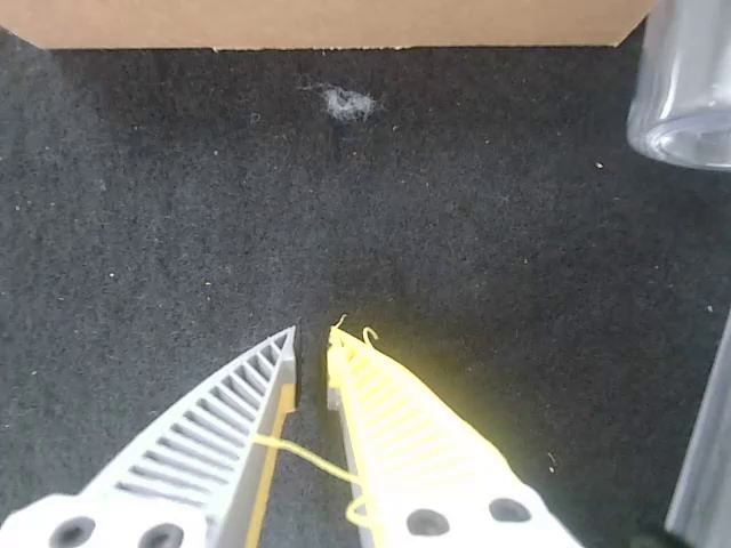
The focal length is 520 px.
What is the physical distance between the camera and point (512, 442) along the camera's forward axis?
12.5 centimetres

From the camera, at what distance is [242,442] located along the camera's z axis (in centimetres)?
8.7

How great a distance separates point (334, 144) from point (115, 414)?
9.7 cm

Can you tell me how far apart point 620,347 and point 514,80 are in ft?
0.236

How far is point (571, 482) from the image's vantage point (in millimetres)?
124

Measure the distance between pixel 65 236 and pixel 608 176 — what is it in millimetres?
149

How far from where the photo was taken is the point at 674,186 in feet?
0.424

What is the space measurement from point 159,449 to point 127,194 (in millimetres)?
88

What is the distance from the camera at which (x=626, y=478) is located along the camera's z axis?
0.408 feet

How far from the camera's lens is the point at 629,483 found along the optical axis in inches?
4.90

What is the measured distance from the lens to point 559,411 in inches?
4.88

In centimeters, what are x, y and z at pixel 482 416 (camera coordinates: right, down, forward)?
(3.1, 3.6, 12.6)

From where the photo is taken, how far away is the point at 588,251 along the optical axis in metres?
0.127

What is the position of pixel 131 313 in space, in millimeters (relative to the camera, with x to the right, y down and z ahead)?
(-62, 13, 147)

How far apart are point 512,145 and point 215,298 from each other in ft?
0.290

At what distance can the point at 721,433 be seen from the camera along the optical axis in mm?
122

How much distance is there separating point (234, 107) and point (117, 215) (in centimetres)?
4.5

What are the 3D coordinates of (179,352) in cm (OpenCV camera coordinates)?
(-4.8, 2.4, 14.5)
